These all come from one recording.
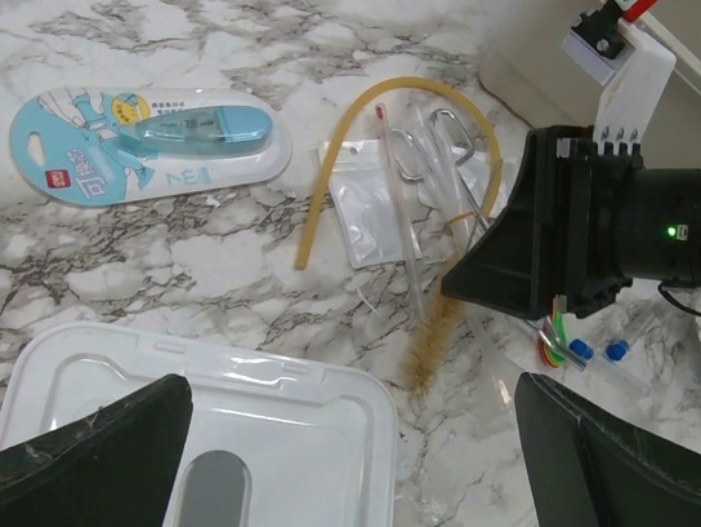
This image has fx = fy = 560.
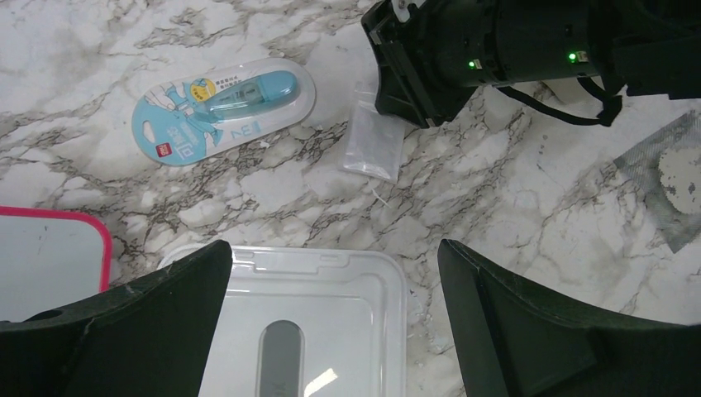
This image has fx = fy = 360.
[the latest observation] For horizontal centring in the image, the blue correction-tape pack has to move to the right.
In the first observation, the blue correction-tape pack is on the left.
